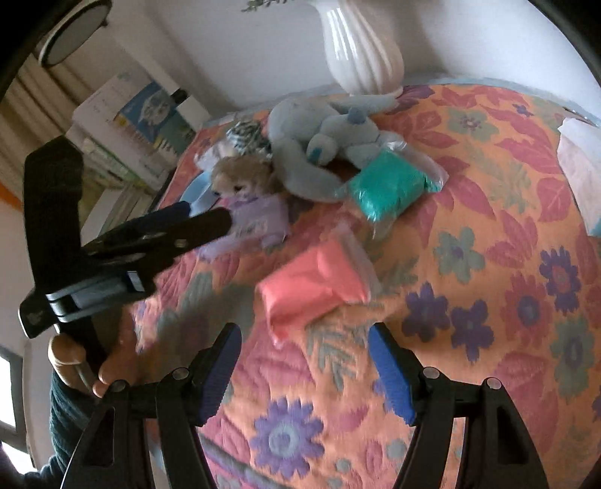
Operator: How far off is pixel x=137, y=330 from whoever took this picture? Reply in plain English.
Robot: Estimated at 8.7 inches.
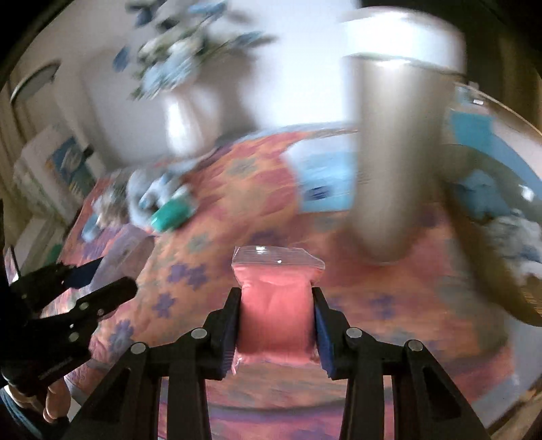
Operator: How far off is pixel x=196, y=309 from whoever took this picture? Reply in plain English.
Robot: Estimated at 7.1 inches.
